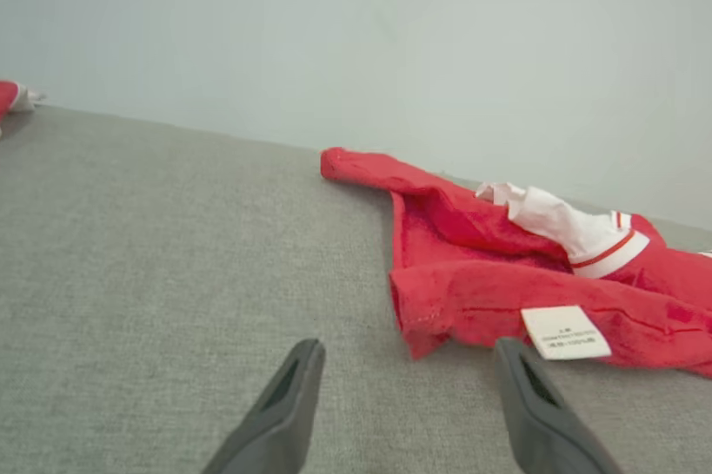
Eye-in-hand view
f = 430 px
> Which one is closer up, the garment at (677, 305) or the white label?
white label
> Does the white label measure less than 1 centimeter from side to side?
no
